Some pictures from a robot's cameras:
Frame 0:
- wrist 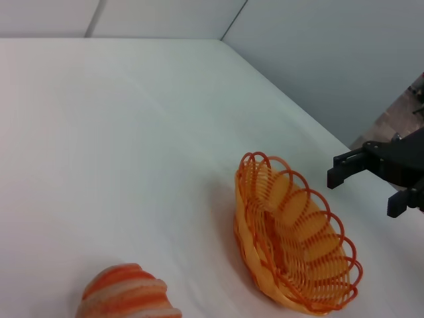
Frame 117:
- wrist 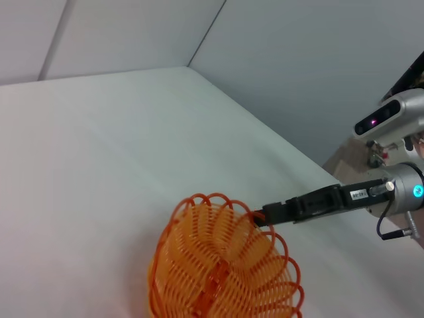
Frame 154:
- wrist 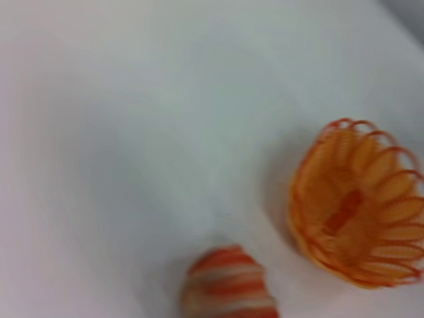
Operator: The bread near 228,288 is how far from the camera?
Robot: approximately 23.7 cm
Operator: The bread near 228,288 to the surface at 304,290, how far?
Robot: approximately 10.6 cm
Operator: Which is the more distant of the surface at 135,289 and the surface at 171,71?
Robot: the surface at 171,71
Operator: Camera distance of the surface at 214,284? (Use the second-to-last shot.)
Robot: approximately 37.2 cm
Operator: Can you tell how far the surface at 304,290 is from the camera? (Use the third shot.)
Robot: approximately 31.8 cm
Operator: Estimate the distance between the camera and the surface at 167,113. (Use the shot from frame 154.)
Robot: approximately 34.2 cm
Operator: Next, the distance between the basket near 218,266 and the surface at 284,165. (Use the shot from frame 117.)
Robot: approximately 33.9 cm
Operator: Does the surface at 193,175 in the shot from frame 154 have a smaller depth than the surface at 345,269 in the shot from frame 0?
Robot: yes
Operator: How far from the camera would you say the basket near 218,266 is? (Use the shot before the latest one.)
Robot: approximately 39.1 cm
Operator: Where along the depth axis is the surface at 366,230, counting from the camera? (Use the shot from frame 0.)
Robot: approximately 56.5 cm
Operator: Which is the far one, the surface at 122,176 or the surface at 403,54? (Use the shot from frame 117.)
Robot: the surface at 403,54
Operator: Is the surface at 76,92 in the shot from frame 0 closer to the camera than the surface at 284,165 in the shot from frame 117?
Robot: yes
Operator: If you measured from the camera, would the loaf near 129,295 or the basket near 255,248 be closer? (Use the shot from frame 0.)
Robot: the loaf
